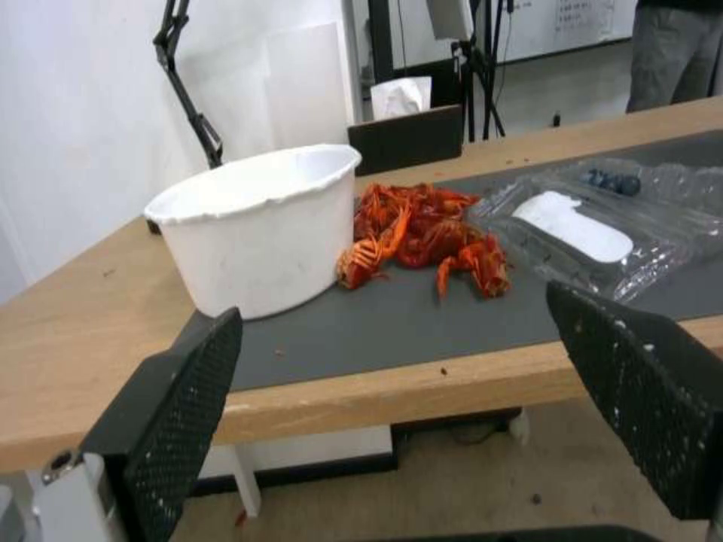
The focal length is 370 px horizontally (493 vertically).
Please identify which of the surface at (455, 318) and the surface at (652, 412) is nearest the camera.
surface at (652, 412)

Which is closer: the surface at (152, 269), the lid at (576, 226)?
lid at (576, 226)

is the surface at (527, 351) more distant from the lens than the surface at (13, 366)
Nope.

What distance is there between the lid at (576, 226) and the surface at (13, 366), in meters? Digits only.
0.57

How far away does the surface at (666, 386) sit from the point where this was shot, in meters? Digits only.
0.07

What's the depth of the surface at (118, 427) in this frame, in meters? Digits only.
0.07

